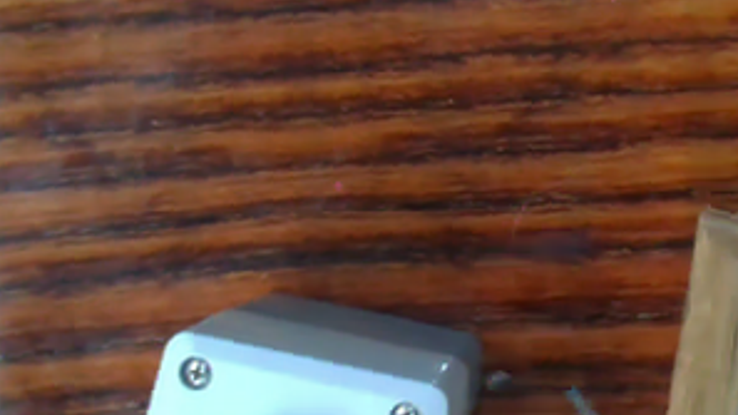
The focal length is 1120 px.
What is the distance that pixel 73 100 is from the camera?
36.1 cm

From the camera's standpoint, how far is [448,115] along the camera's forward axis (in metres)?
0.34

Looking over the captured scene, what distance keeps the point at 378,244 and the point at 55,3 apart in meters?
0.12

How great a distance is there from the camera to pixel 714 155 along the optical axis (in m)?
0.32

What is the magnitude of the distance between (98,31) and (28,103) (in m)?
0.03

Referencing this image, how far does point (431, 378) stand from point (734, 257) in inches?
3.51

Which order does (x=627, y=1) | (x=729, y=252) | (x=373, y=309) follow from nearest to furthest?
(x=729, y=252) < (x=627, y=1) < (x=373, y=309)

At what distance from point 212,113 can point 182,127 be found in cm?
1.0

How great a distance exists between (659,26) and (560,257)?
75mm

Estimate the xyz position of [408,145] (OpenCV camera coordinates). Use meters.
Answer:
(0.012, -0.019, 0.340)

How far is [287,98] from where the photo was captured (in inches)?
13.66

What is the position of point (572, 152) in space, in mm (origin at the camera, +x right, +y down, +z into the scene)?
(60, -16, 330)

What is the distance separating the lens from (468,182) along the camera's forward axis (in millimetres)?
337

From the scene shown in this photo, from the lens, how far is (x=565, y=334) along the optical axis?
0.33 metres

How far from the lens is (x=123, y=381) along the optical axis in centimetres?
36.3

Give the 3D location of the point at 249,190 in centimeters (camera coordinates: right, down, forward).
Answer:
(-3.6, -0.5, 35.1)

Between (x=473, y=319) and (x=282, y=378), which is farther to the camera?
(x=473, y=319)

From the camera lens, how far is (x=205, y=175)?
1.161ft

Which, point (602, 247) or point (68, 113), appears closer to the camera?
point (602, 247)

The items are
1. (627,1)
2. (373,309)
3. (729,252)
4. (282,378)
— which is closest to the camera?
(282,378)

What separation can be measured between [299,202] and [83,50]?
8.0cm

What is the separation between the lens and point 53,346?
0.37 m

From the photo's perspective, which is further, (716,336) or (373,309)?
(373,309)
